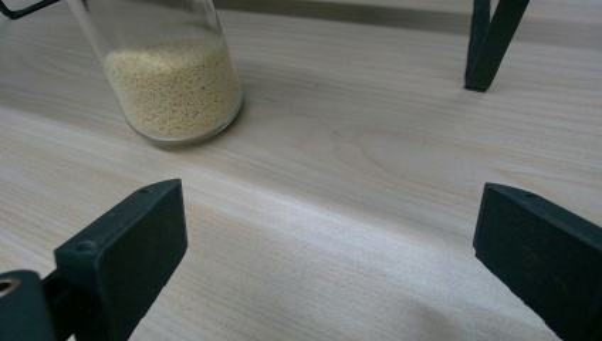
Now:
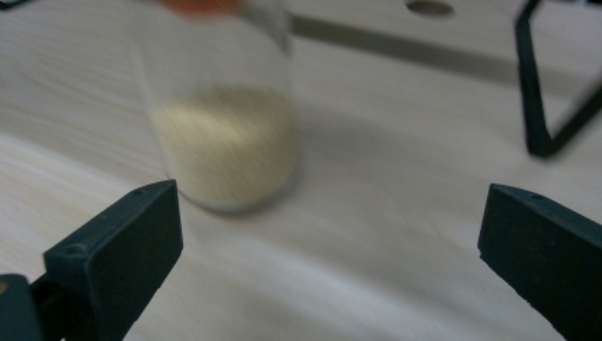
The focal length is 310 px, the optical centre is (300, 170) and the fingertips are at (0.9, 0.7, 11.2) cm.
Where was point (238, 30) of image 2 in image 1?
out of view
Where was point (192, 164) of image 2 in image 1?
[140, 102]
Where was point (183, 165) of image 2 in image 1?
[132, 103]
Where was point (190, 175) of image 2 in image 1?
[139, 111]
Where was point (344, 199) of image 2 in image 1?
[284, 134]
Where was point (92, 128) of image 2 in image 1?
[76, 97]
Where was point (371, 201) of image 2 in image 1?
[308, 133]
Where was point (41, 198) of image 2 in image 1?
[29, 149]
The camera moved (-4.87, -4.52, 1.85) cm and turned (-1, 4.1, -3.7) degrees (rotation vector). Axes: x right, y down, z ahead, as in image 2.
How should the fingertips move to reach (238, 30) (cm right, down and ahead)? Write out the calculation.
Match in image 1: out of view, so can't triangulate
Estimated depth ~ 14.3 cm
Right of the camera = (x - centre x) * depth / focal length = (238 - 300) * 14.3 / 310 = -2.9 cm
Down from the camera = (y - centre y) * depth / focal length = (30 - 170) * 14.3 / 310 = -6.5 cm
From the fingertips = (right, down, depth) - fingertips = (-2.9, -6.5, 14.3) - (0.9, 0.7, 11.2) = (-3.8, -7.2, 3.1) cm
Is that point where the fingertips would close? no
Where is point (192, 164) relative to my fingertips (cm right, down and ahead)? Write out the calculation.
Match in image 1: (140, 102)
Lens distortion: small
With the camera's turn undone = (140, 102) rotated by (1, -4.1, 3.7) degrees = (115, 82)
Shift in y = 82 - 164 = -82 px
Pixels from centre = 82 - 170 = -88 px
Depth = (focal length * move down - pixels from centre * move ahead) / shift = (310 * (-4.52) - (-88) * 1.85) / (-82) = (-1401.2 - (-162.8)) / (-82) = -1238.4 / (-82) = 15.1 cm
Right of the camera = (x - centre x) * depth / focal length = (192 - 300) * 15.1 / 310 = -5.3 cm
Down from the camera = (y - centre y) * depth / focal length = (164 - 170) * 15.1 / 310 = -0.3 cm
From the fingertips = (right, down, depth) - fingertips = (-5.3, -0.3, 15.1) - (0.9, 0.7, 11.2) = (-6.2, -1.0, 3.9) cm
Is that point where the fingertips would close? no
